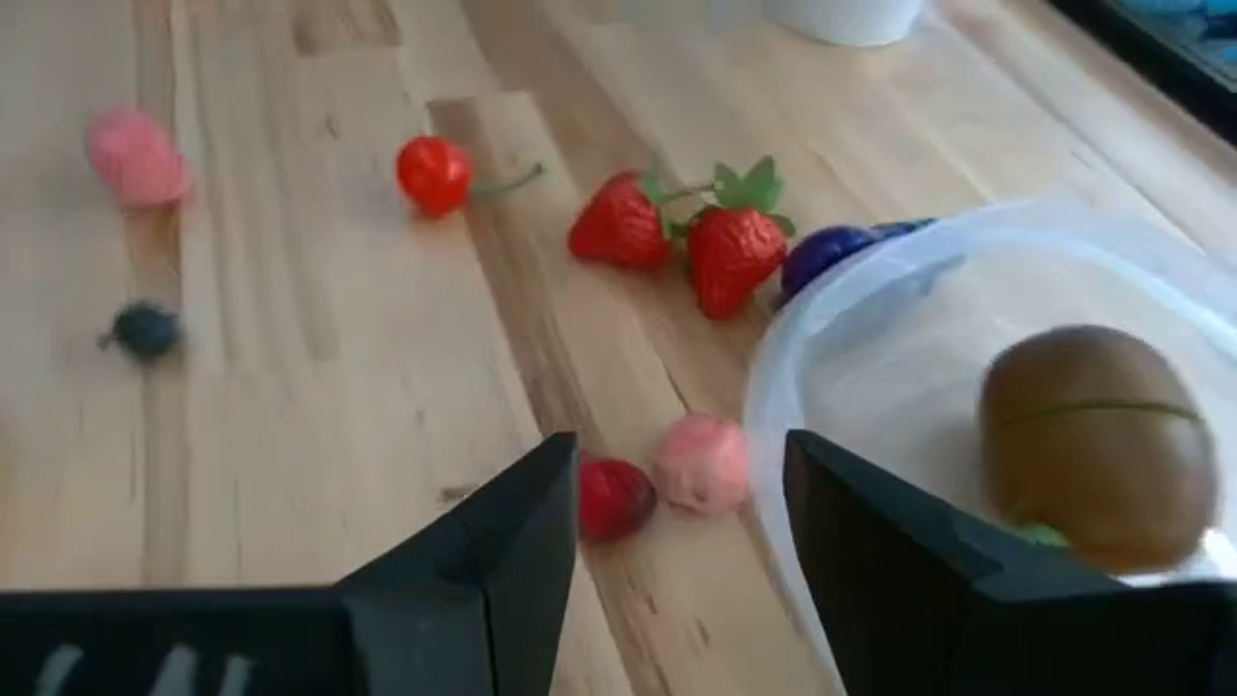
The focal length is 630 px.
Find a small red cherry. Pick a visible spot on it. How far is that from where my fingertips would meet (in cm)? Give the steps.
Where the fingertips would meet: at (692, 458), depth ≈ 10.9 cm
Small red cherry: at (615, 486), depth ≈ 15.6 cm
Forward = object depth - fingertip depth = 15.6 - 10.9 = 4.7 cm
Right of the fingertips ≈ -1.5 cm
Down from the fingertips ≈ 1.5 cm
Total distance = sqrt(forward^2 + right^2 + down^2) = sqrt(4.7^2 + (-1.5)^2 + 1.5^2) = 5.2 cm
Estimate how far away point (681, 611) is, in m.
0.158
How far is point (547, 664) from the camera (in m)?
0.085
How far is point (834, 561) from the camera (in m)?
0.085
